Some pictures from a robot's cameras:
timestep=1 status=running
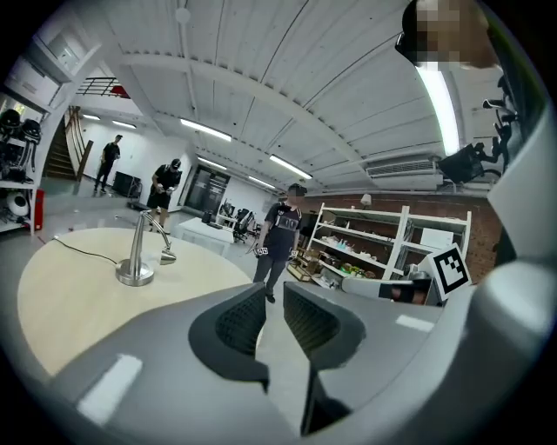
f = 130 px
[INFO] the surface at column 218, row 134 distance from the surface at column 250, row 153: 5.2 ft
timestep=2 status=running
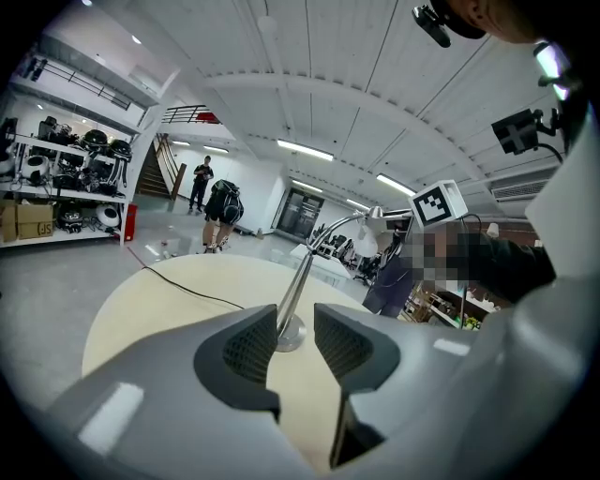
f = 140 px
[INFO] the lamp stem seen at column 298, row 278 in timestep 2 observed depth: 1.1 ft
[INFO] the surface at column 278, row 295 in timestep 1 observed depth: 6.6 ft
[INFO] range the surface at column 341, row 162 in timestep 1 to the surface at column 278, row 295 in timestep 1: 10.3 ft
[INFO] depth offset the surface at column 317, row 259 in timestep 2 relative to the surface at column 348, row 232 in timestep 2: -10.7 ft
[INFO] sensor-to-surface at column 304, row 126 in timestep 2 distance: 8.1 ft
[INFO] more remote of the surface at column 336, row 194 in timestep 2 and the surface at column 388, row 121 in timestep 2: the surface at column 336, row 194 in timestep 2
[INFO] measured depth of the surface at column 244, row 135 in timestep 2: 11.2 ft
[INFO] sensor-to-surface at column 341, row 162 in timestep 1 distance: 9.2 ft
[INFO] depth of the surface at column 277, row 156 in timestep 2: 14.1 ft
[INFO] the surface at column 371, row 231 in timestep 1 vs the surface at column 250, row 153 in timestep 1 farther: the surface at column 250, row 153 in timestep 1
